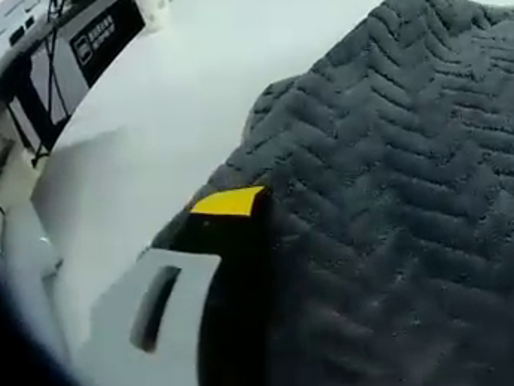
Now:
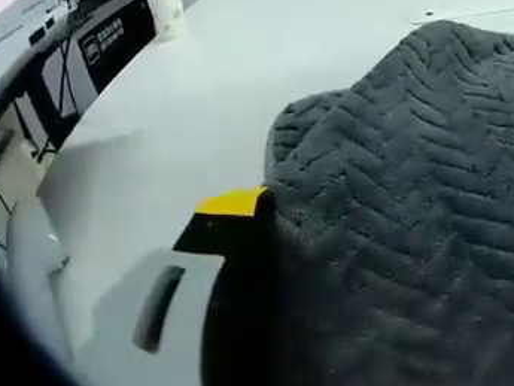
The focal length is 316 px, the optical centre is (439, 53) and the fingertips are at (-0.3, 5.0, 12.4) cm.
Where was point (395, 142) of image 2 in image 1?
[351, 120]
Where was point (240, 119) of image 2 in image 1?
[224, 104]
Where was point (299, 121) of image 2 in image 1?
[273, 103]
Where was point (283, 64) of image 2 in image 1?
[268, 48]
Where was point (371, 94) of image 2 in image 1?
[329, 72]
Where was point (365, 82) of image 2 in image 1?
[325, 60]
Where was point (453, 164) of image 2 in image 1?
[410, 149]
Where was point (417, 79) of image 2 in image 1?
[383, 54]
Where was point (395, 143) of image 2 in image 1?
[350, 121]
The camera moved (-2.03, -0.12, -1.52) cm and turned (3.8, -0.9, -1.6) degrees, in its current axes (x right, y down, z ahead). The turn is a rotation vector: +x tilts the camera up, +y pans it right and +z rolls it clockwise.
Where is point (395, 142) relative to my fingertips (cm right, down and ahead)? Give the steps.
Match in image 1: (351, 120)
Lens distortion: small
Without the rotation = (351, 120) rotated by (-3.8, 0.9, 1.6) degrees = (353, 139)
Disparity in x = 353 - 395 = -42 px
Pixels from centre = 353 - 439 = -86 px
Depth = (focal length * move right - pixels from centre * move ahead) / disparity = (316 * (-2.03) - (-86) * (-1.52)) / (-42) = (-641.48 - 130.72) / (-42) = -772.2 / (-42) = 18.4 cm
Right of the camera ≈ -2.7 cm
Down from the camera ≈ 5.3 cm
Offset = (right, down, depth) - fingertips = (-2.7, 5.3, 18.4) - (-0.3, 5.0, 12.4) = (-2.4, 0.3, 6.0) cm
Would closing now pinch that exact spot? no
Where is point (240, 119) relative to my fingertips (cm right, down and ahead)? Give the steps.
Match in image 1: (224, 104)
Lens distortion: too large to triangulate
Depth ≈ 21.1 cm
Right of the camera ≈ -15.8 cm
Down from the camera ≈ 5.3 cm
Offset = (right, down, depth) - fingertips = (-15.8, 5.3, 21.1) - (-0.3, 5.0, 12.4) = (-15.5, 0.3, 8.7) cm
Would closing now pinch that exact spot? no
